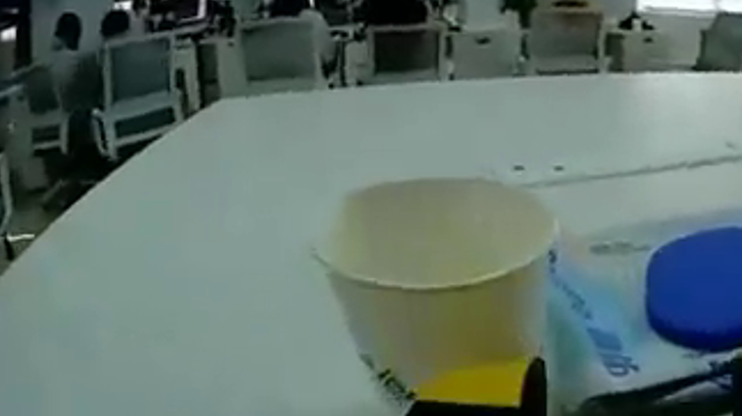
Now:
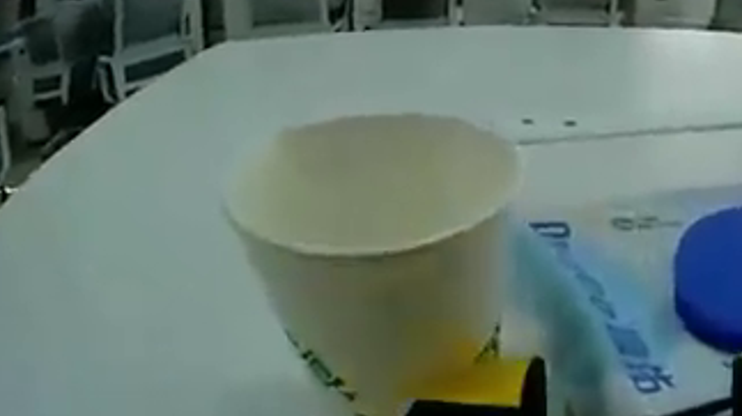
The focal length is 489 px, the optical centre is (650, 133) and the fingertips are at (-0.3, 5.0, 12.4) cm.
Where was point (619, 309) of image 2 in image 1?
[596, 314]
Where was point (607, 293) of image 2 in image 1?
[587, 303]
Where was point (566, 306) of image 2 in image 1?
[554, 315]
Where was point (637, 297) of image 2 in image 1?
[613, 306]
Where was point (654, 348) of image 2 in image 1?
[627, 344]
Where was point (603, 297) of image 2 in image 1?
[583, 306]
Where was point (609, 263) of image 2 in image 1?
[591, 280]
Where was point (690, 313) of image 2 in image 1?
[658, 318]
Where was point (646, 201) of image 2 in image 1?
[622, 231]
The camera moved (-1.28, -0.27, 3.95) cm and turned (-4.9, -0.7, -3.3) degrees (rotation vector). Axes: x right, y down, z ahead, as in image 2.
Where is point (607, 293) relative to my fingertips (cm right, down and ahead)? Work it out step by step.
Match in image 1: (587, 303)
Lens distortion: too large to triangulate
Estimated depth ~ 17.1 cm
Right of the camera ~ -1.5 cm
Down from the camera ~ 5.8 cm
Offset = (right, down, depth) - fingertips = (-1.5, 5.8, 17.1) - (-0.3, 5.0, 12.4) = (-1.2, 0.8, 4.7) cm
Between the fingers? no
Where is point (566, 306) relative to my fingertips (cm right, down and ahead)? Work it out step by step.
Match in image 1: (554, 315)
Lens distortion: too large to triangulate
Estimated depth ~ 16.4 cm
Right of the camera ~ -3.0 cm
Down from the camera ~ 6.1 cm
Offset = (right, down, depth) - fingertips = (-3.0, 6.1, 16.4) - (-0.3, 5.0, 12.4) = (-2.7, 1.1, 4.0) cm
Between the fingers? no
